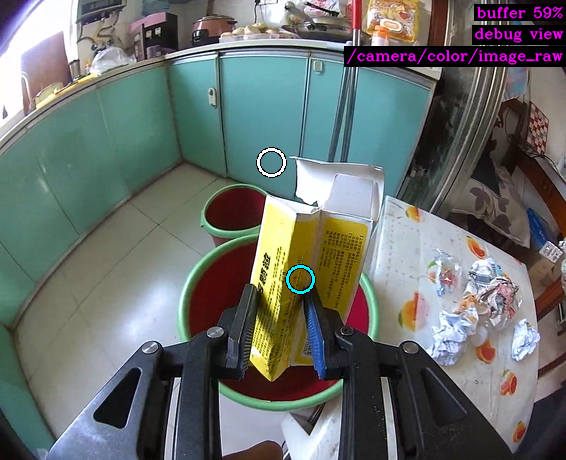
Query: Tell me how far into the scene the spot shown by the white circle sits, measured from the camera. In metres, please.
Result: 0.967m
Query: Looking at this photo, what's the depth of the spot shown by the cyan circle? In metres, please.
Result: 0.107m
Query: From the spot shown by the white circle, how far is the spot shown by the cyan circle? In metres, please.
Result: 0.928m
